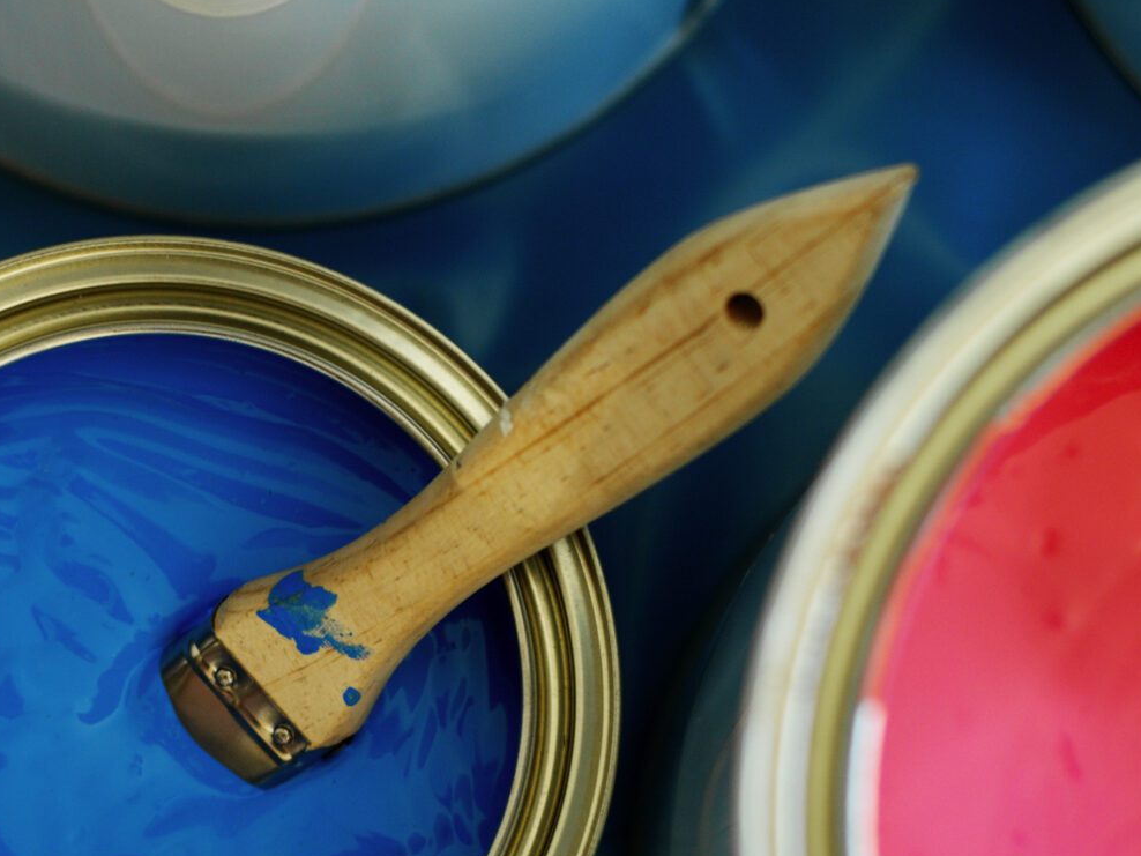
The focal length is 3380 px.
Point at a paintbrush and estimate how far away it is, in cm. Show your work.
Position in the image: (536, 471)
Edges: (193, 738), (908, 176)
Size in pixels = √((908 − 193)² + (738 − 176)²) = 909 px
Actual size ≈ 9.8 cm
Depth = focal length × actual size / size in pixels = 3380 × 9.8 / 909 = 36.4 cm
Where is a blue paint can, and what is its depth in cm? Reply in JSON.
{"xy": [57, 744], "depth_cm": 40.6}
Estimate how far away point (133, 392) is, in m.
0.412
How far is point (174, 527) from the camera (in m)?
0.413
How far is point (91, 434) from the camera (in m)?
0.412
